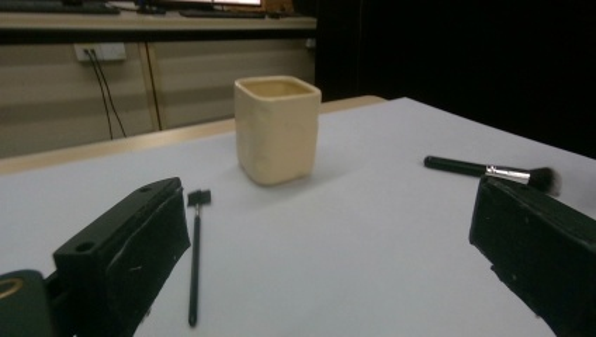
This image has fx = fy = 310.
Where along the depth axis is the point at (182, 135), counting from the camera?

Approx. 52.2 centimeters.

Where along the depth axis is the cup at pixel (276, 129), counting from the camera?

Approx. 32.2 centimeters.

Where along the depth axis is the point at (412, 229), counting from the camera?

Approx. 31.3 centimeters.

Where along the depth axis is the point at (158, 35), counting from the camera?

Approx. 99.2 centimeters.

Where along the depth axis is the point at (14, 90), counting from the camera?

Approx. 111.6 centimeters.

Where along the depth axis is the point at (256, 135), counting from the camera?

Approx. 32.8 centimeters.

